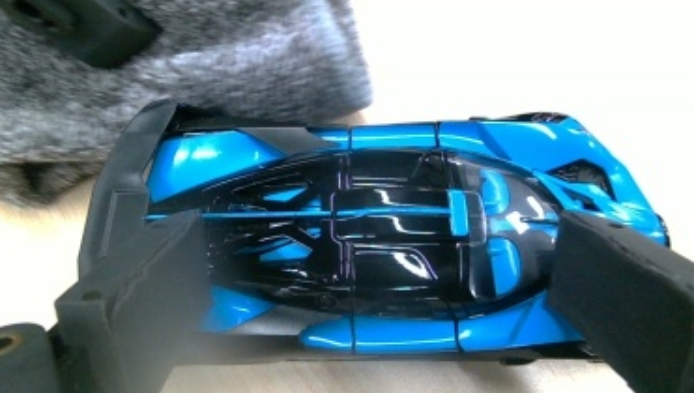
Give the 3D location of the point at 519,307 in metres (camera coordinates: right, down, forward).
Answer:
(0.041, 0.027, 0.097)

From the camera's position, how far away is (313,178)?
103 millimetres

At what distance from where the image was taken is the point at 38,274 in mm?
127

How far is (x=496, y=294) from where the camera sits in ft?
0.321

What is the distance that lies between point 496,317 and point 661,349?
0.035 m

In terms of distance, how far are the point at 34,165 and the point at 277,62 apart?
0.086 meters

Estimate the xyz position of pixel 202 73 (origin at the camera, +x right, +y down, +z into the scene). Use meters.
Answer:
(-0.041, -0.034, 0.114)

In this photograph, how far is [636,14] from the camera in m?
0.163

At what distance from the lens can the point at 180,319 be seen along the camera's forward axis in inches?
2.78

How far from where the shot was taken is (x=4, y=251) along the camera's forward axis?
130 mm

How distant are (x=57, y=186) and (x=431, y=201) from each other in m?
0.124

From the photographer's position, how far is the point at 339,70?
0.115 metres

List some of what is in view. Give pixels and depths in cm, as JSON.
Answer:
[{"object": "car", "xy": [395, 227], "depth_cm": 9.3}, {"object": "cloth", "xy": [227, 40], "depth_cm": 11.4}]

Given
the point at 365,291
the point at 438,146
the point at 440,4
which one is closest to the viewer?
the point at 365,291

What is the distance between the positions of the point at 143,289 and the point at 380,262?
50mm

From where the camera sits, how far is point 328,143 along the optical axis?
0.111 meters

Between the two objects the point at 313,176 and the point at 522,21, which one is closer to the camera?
the point at 313,176

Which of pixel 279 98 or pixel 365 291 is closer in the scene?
pixel 365 291
